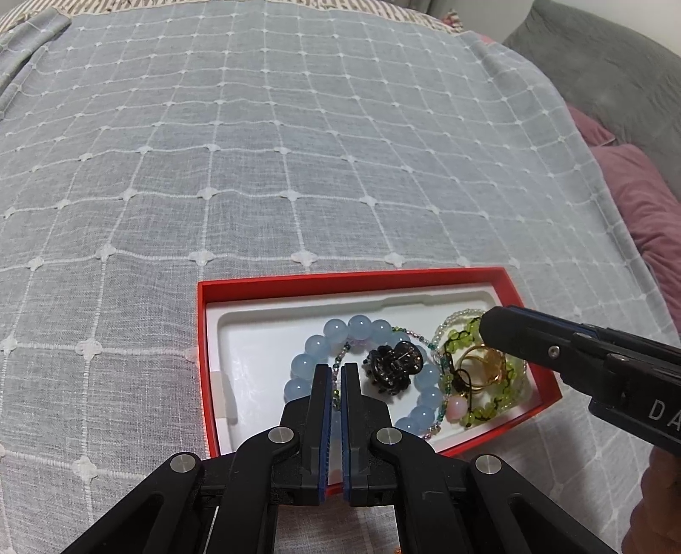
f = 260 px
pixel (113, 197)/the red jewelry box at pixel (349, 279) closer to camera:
The red jewelry box at pixel (349, 279).
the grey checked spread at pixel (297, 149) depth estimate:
30.4cm.
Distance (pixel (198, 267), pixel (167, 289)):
2.6cm.
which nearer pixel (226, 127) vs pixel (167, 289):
Pixel (167, 289).
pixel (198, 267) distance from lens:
19.1cm.
